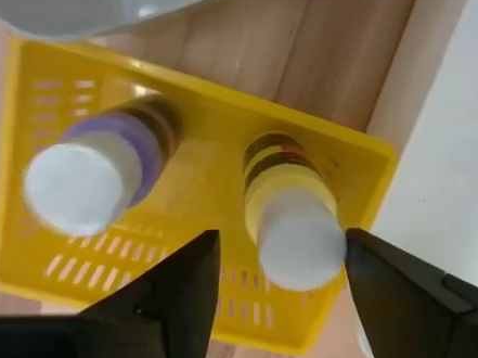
Suppose a check flags an error unless the purple paint bottle @ [93, 175] sits right of the gripper from the camera's view. Would the check pass? Answer: no
If the robot grabbed at the view's centre and missed the yellow basket @ [69, 79], which way should the next attempt move, right or left? Answer: left
If you covered the half of the photo that doesn't show the part of the yellow basket @ [69, 79], which half would stay visible, right or left? Answer: left
